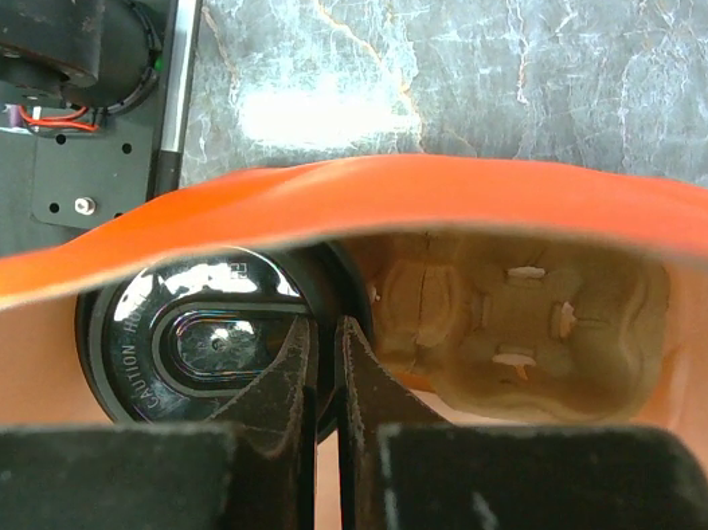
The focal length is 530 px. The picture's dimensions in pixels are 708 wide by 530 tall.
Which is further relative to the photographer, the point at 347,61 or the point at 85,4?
the point at 347,61

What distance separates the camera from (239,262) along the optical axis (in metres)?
0.142

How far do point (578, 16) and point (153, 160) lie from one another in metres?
0.250

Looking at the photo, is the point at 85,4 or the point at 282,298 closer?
the point at 282,298

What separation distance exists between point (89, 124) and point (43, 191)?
0.050m

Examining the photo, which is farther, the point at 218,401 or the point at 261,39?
the point at 261,39

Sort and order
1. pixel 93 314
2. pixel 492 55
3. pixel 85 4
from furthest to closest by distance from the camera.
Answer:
1. pixel 492 55
2. pixel 85 4
3. pixel 93 314

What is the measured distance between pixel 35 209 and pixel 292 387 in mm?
276

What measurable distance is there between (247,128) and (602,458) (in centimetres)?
29.3

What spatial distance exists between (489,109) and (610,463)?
0.286 m

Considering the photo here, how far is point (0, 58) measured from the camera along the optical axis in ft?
0.565

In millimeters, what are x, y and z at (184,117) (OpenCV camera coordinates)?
(-99, -86, 301)

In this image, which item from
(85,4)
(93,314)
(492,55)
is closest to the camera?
(93,314)

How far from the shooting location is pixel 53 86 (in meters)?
0.192

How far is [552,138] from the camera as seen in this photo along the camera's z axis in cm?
29.4

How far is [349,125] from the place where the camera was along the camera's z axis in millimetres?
298

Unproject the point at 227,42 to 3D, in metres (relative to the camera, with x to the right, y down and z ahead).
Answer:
(-0.073, -0.128, 0.297)

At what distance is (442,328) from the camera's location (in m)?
0.222

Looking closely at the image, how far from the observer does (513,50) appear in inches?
11.45

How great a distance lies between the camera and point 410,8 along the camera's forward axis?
291 mm

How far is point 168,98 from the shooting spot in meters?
0.299

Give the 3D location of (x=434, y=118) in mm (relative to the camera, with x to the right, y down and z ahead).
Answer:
(45, -83, 296)

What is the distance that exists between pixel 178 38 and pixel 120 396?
0.228m
